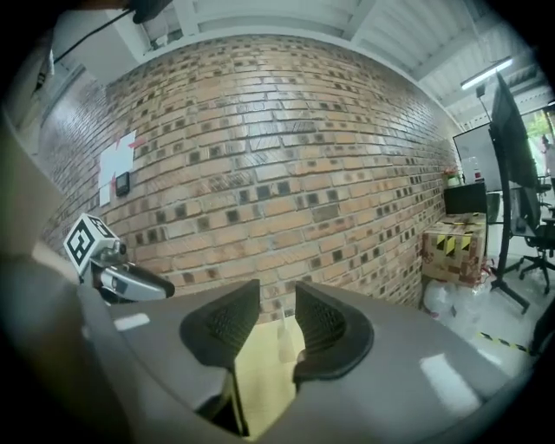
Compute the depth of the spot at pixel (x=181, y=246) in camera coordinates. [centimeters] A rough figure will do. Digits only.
41
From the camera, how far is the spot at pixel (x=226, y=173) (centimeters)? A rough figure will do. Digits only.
44
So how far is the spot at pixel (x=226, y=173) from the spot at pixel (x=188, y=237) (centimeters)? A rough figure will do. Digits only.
26
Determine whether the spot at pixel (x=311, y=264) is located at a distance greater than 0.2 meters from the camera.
yes
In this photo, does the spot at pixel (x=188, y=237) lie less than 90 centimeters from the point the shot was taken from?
yes
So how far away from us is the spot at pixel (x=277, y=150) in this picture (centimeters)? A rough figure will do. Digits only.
46
